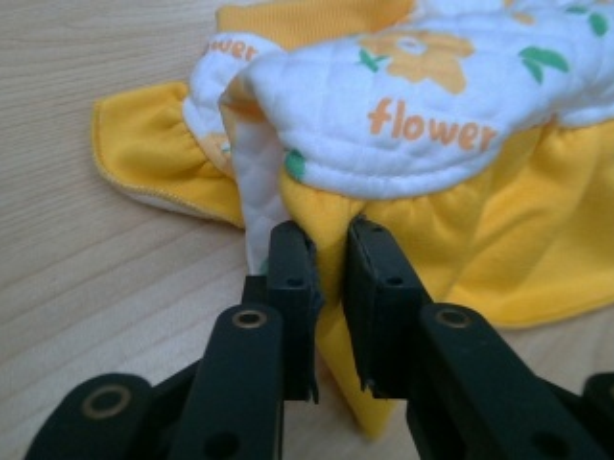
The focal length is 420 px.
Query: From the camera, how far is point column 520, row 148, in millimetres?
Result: 122 mm
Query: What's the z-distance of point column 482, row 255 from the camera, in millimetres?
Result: 136 mm
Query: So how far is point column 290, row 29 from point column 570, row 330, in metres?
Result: 0.157 m
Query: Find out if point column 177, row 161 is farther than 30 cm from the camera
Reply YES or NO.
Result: NO
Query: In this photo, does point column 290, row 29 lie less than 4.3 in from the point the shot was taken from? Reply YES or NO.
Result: NO
